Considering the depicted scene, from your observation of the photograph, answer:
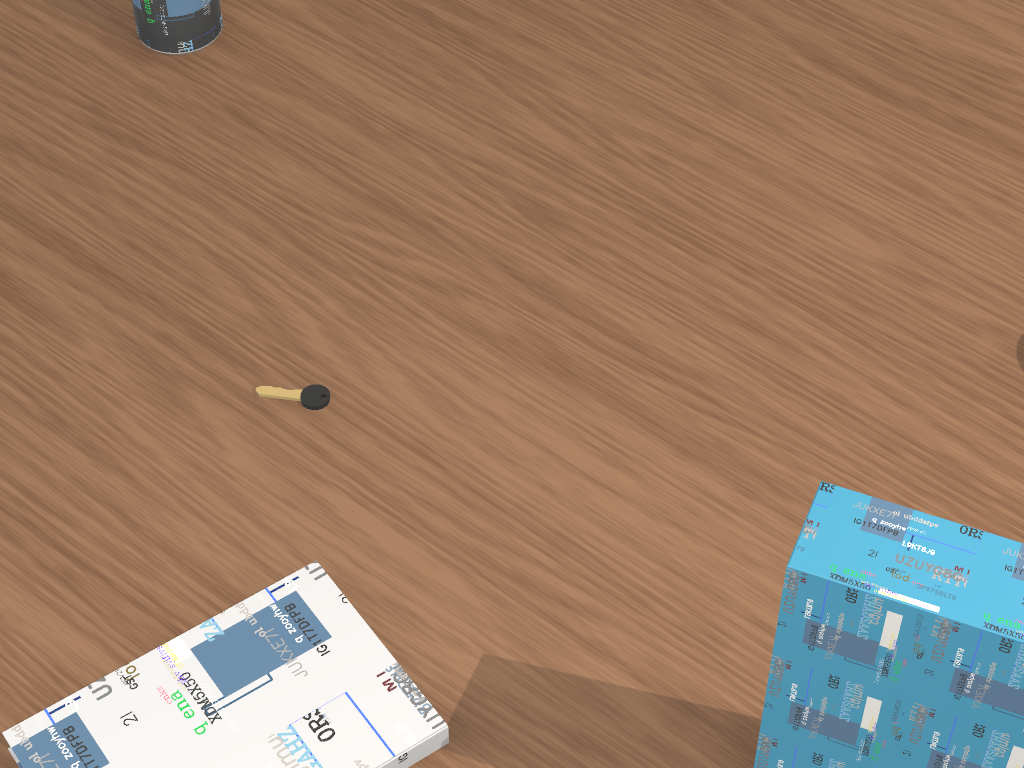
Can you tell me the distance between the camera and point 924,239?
4.585ft

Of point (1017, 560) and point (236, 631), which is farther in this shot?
point (236, 631)

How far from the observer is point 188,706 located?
3.695 ft

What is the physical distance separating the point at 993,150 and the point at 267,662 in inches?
26.42

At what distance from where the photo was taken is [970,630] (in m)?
0.918

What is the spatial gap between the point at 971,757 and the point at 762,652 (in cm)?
19.9

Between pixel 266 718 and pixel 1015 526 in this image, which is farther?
pixel 1015 526

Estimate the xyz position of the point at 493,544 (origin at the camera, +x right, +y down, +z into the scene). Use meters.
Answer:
(-0.011, 0.098, 1.223)

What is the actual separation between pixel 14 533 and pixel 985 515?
600 mm

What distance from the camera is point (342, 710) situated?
1124 millimetres

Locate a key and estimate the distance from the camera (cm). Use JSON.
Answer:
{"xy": [305, 395], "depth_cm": 130.0}

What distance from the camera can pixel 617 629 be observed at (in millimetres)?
1181

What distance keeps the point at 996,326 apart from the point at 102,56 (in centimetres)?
70.3

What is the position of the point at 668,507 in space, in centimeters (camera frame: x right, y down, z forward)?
(9.7, 7.7, 124.1)

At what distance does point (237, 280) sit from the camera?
1375 millimetres

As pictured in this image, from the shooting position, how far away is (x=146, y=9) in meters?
1.506

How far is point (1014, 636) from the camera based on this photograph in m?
0.911

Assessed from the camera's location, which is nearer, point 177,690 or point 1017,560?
point 1017,560
